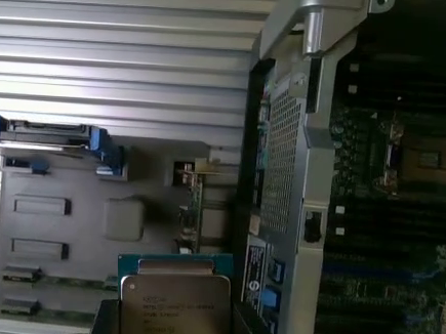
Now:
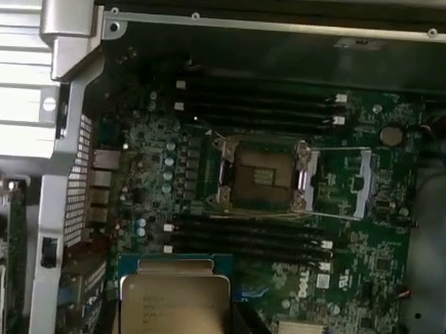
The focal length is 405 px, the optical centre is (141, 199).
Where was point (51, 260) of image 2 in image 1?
[315, 235]
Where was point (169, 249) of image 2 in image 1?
[341, 231]
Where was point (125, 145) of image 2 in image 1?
hidden
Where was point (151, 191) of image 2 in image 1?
hidden
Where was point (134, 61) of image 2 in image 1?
hidden
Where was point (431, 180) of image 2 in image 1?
out of view
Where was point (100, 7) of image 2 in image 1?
out of view
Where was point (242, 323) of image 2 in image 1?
on the gripper
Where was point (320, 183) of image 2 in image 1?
out of view
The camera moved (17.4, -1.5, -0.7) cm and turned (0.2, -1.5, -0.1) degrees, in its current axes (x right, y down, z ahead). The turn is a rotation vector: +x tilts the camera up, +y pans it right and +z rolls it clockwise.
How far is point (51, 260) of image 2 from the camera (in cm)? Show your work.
In image 1: (315, 235)
Lens distortion: small
Without the rotation = (315, 235) rotated by (-0.2, 1.5, 0.1) degrees = (328, 237)
Parallax in x = 328 - 51 = 277 px
Pixels from centre = 328 - 141 = 187 px
Depth = (focal length * move right - pixels from centre * move ahead) / parallax = (405 * 17.4 - 187 * (-0.7)) / 277 = (7047 - (-130.9)) / 277 = 7177.9 / 277 = 25.9 cm
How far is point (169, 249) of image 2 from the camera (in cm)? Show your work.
In image 1: (341, 231)
Lens distortion: small
Without the rotation = (341, 231) rotated by (-0.2, 1.5, 0.1) degrees = (354, 233)
Parallax in x = 354 - 169 = 185 px
Pixels from centre = 354 - 141 = 213 px
Depth = (focal length * move right - pixels from centre * move ahead) / parallax = (405 * 17.4 - 213 * (-0.7)) / 185 = (7047 - (-149.1)) / 185 = 7196.1 / 185 = 38.9 cm
